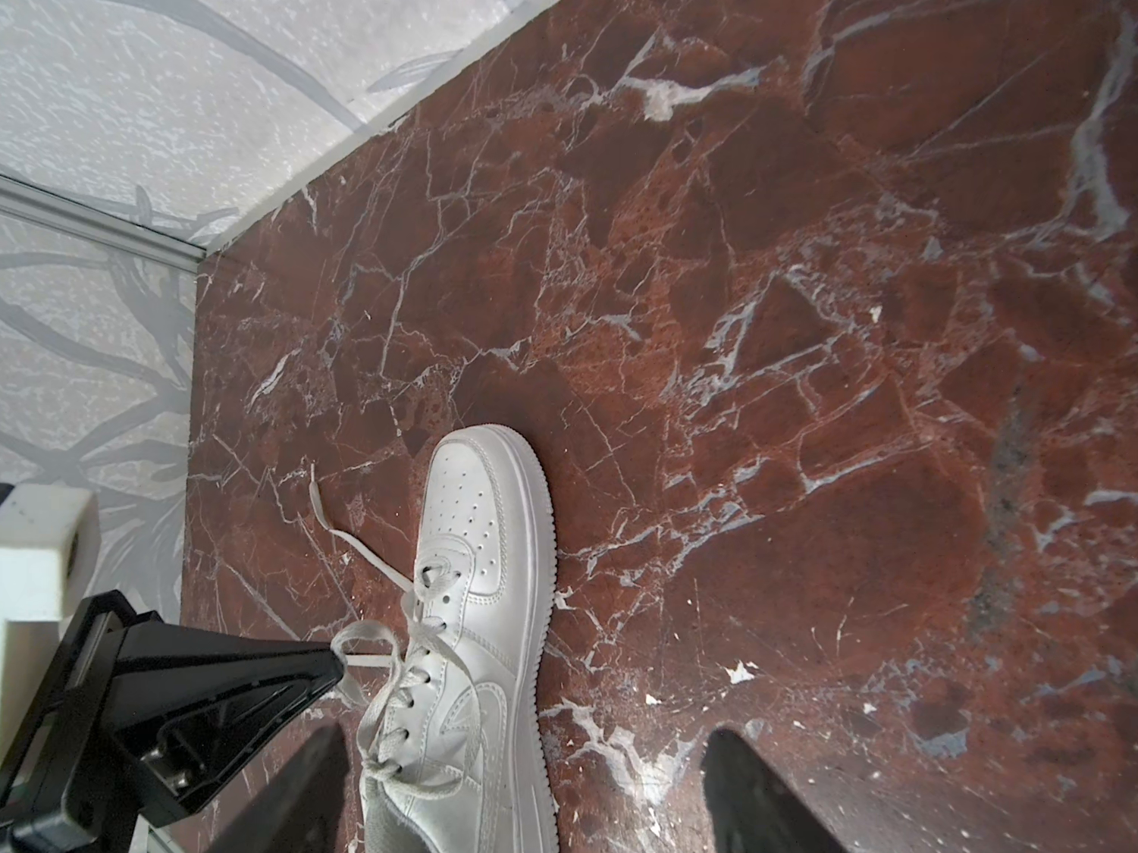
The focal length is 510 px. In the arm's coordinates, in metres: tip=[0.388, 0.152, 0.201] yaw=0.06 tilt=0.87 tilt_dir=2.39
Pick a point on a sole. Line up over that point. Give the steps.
Sole: pixel (533, 801)
Spot straight below the gripper: (770, 612)
Gap right in the picture ≈ -0.128 m
Gap up in the picture ≈ -0.108 m
Picture right, in the arm's axes = (cos(yaw), sin(yaw)) = (cos(0.06), sin(0.06)) = (0.998, 0.060)
Picture up, in the arm's axes = (-sin(yaw), cos(yaw)) = (-0.060, 0.998)
Move = gap right × picture right + gap up × picture up = -0.128 × (0.998, 0.060) + (-0.108) × (-0.060, 0.998) = (-0.121, -0.115) m
Goal = tip + move = (0.388, 0.152) + (-0.121, -0.115) = (0.267, 0.037) m
Distance to move = √((-0.121)² + (-0.115)²) = 0.167 m
Lined up before the move (within 0.02 m)? 0.167 ≥ 0.02, so no
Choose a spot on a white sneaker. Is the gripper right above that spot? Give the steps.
White sneaker: pixel (453, 779)
Spot straight below the gripper: (770, 612)
Gap right in the picture ≈ -0.130 m
Gap up in the picture ≈ -0.075 m
Picture right, in the arm's axes = (cos(yaw), sin(yaw)) = (cos(0.06), sin(0.06)) = (0.998, 0.060)
Picture up, in the arm's axes = (-sin(yaw), cos(yaw)) = (-0.060, 0.998)
Move = gap right × picture right + gap up × picture up = -0.130 × (0.998, 0.060) + (-0.075) × (-0.060, 0.998) = (-0.125, -0.083) m
Goal = tip + move = (0.388, 0.152) + (-0.125, -0.083) = (0.263, 0.069) m
Distance to move = √((-0.125)² + (-0.083)²) = 0.150 m
Lined up (within 0.02 m)? 0.150 ≥ 0.02, so no
